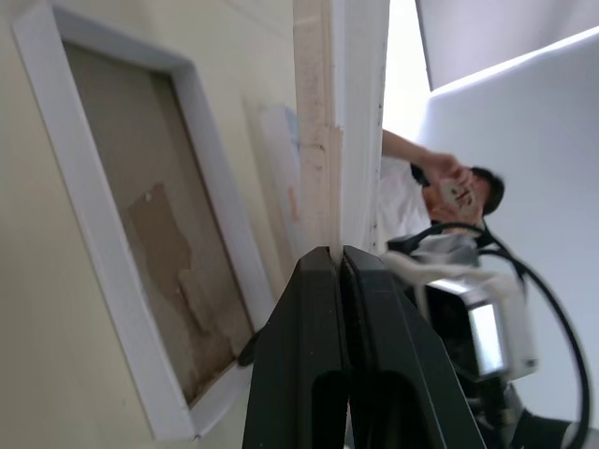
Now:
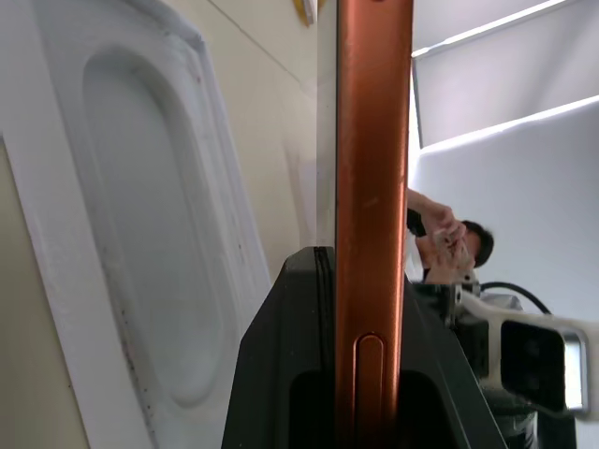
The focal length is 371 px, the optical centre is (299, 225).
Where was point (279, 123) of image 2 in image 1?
[235, 72]
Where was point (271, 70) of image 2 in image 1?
[226, 15]
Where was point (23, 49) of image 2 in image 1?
out of view
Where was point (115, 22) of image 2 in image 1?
out of view
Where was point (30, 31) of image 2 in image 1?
out of view
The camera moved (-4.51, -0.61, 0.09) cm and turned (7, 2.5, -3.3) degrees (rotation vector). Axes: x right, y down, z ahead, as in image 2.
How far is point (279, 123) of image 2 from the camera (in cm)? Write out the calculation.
Same point in image 1: (235, 72)
Lens distortion: small
Without the rotation = (235, 72) rotated by (-7, -2.5, 3.3) degrees = (229, 118)
Parallax in x = 229 − 279 = -50 px
Pixels from centre = 229 − 299 = -70 px
Depth = (focal length × move right − pixels from centre × move ahead) ÷ parallax = (371 × (-4.51) − (-70) × 0.09) ÷ (-50) = (-1673.21 − (-6.3)) ÷ (-50) = -1666.91 ÷ (-50) = 33.3 cm
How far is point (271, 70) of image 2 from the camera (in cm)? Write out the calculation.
Same point in image 1: (226, 15)
Lens distortion: small
Without the rotation = (226, 15) rotated by (-7, -2.5, 3.3) degrees = (224, 66)
Parallax in x = 224 − 271 = -47 px
Pixels from centre = 224 − 299 = -75 px
Depth = (focal length × move right − pixels from centre × move ahead) ÷ parallax = (371 × (-4.51) − (-75) × 0.09) ÷ (-47) = (-1673.21 − (-6.75)) ÷ (-47) = -1666.46 ÷ (-47) = 35.5 cm
